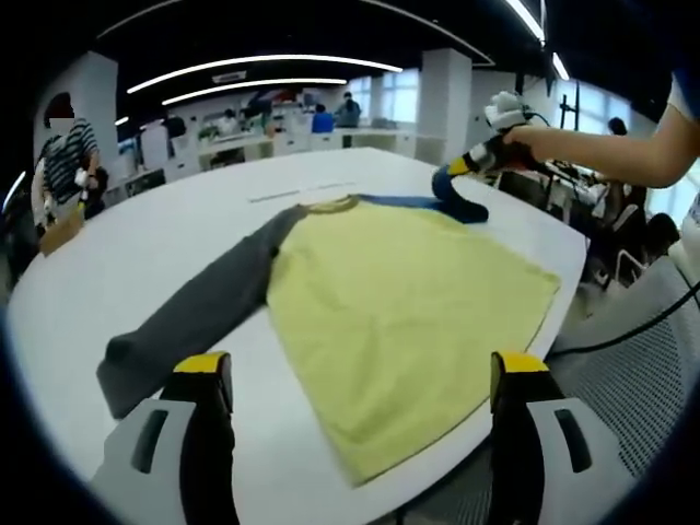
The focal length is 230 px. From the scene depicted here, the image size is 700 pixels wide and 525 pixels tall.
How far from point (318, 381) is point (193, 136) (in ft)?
8.304

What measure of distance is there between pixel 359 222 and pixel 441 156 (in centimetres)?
401.4

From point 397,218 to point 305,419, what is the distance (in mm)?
356

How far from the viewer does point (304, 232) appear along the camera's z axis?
1.206 feet

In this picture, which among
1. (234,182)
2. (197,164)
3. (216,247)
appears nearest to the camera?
(216,247)

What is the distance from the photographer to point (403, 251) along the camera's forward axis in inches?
13.01

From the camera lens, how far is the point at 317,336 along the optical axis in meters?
0.207

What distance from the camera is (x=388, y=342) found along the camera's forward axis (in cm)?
20.0

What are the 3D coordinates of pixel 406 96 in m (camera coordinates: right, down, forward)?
(0.998, -3.410, 3.983)

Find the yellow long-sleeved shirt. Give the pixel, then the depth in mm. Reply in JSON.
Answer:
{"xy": [399, 312], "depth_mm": 233}

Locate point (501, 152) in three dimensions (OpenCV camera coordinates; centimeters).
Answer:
(23.7, -17.5, 30.4)

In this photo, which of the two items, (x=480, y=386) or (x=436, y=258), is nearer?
(x=480, y=386)

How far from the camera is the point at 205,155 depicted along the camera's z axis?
6.215 ft

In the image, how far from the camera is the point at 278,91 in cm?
421.6

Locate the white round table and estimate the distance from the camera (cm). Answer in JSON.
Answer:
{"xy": [164, 241], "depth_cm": 35.9}

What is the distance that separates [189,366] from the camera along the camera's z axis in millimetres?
71

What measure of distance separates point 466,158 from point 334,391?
1.332 feet

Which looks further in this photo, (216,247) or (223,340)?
(216,247)

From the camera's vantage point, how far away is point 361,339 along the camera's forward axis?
20.4cm
